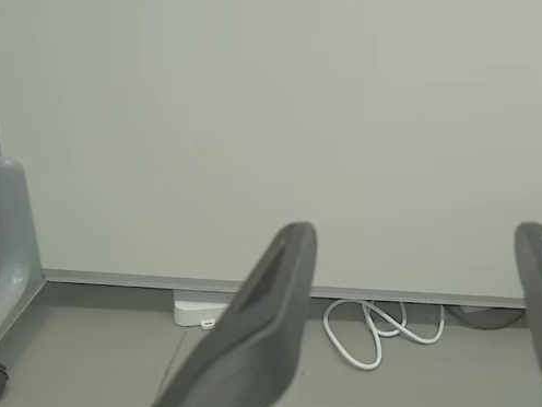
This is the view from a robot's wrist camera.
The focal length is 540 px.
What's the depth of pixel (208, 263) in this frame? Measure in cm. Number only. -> 82.9
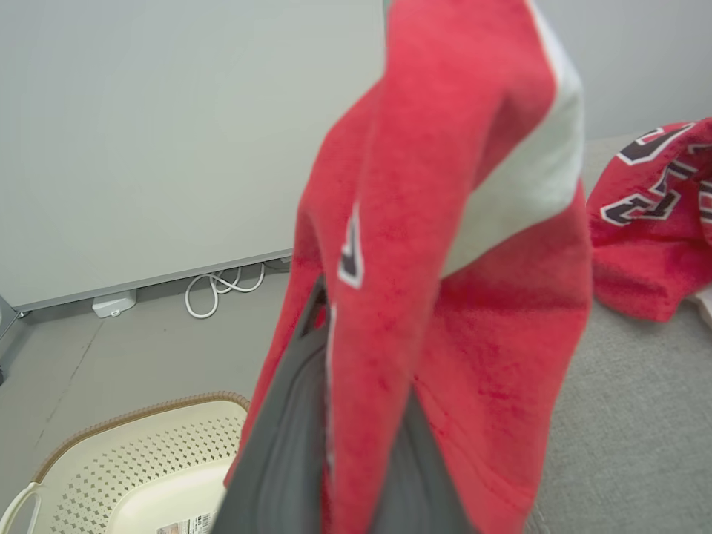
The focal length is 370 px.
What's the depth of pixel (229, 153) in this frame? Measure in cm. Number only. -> 68.4
